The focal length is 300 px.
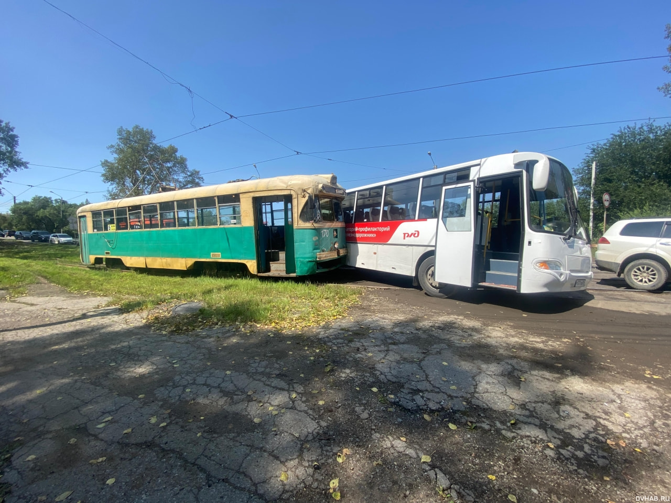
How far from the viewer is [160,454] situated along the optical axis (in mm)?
2371

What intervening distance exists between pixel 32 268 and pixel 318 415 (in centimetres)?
1796

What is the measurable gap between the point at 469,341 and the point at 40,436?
16.4 ft

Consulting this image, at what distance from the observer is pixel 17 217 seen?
67.4 meters

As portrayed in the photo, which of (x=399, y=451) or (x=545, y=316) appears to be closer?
(x=399, y=451)

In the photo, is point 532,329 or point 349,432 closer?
point 349,432

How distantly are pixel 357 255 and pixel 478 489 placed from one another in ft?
26.0

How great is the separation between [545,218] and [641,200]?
22.2 m

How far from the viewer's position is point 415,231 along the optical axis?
312 inches

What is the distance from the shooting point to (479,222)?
711 centimetres

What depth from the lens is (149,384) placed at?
11.3 feet

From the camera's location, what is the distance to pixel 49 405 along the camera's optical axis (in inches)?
122

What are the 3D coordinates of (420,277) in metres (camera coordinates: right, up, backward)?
(2.17, -0.66, -7.76)

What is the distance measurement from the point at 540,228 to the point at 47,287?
13.9m

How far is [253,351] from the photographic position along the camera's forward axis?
4.32 meters

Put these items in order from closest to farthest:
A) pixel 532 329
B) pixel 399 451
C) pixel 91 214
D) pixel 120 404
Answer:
1. pixel 399 451
2. pixel 120 404
3. pixel 532 329
4. pixel 91 214

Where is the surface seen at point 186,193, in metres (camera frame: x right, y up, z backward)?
(-5.04, 1.96, -10.26)

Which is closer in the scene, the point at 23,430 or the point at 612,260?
the point at 23,430

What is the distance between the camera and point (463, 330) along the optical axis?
200 inches

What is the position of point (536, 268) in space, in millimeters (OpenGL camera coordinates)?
(3729, -317, -5641)

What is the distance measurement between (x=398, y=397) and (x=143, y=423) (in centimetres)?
240

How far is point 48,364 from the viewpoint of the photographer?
13.4 ft

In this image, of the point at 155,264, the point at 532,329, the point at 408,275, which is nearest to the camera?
the point at 532,329
